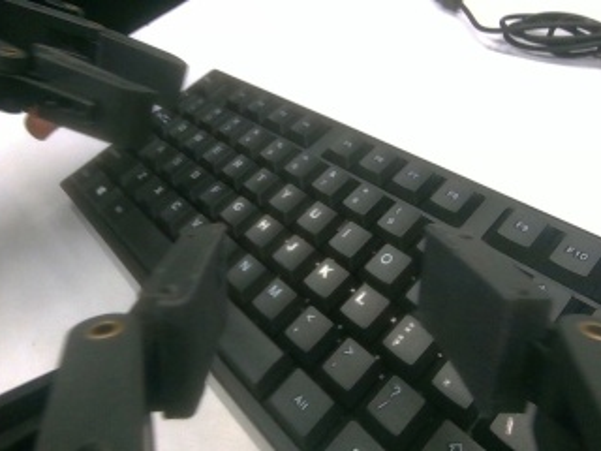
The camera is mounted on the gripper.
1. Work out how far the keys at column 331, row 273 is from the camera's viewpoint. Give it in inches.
6.2
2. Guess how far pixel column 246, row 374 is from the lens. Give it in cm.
14.2
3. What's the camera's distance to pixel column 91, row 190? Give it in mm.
227
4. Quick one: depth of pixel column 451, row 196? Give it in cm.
16.6
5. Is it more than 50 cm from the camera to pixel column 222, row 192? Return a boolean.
False
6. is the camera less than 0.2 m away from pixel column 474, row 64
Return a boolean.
False
